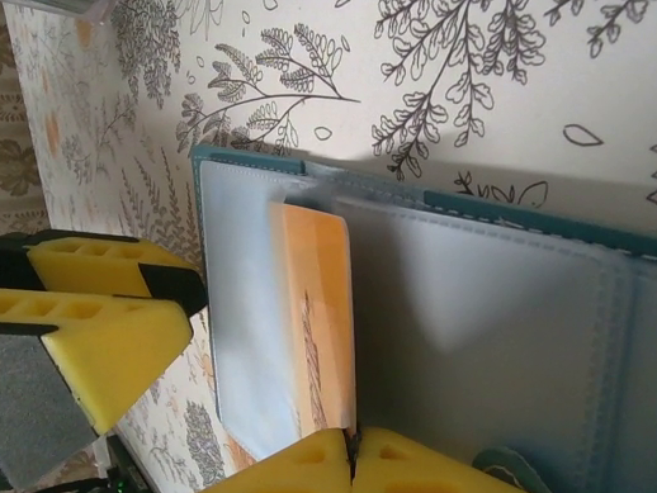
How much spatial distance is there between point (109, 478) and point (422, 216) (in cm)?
45.0

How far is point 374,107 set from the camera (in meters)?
0.099

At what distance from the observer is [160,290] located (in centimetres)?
18.3

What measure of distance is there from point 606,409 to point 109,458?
523 mm

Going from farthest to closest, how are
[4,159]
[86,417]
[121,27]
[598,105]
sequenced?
[4,159]
[121,27]
[86,417]
[598,105]

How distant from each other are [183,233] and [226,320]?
0.063 m

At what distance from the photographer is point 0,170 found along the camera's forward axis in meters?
0.612

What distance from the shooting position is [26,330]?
132 millimetres

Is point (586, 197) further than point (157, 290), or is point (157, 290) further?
point (157, 290)

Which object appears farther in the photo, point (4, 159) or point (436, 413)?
point (4, 159)

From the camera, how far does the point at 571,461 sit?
6.8cm

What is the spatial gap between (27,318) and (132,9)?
13.7cm

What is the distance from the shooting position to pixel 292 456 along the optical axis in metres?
0.077

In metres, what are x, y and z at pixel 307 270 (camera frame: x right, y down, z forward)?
(-0.004, 0.005, 0.105)

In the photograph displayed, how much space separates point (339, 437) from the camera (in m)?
0.083

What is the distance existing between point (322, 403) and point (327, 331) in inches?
0.72

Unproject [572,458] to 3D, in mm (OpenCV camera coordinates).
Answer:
(35, 30, 68)

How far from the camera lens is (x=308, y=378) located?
0.373ft

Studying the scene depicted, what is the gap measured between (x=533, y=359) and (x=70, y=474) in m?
0.684

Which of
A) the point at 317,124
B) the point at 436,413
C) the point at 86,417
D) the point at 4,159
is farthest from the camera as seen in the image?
the point at 4,159

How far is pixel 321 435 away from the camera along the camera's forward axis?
85 millimetres

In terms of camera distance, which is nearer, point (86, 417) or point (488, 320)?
point (488, 320)

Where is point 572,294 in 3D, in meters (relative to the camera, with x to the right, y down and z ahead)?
(0.033, 0.006, 0.065)
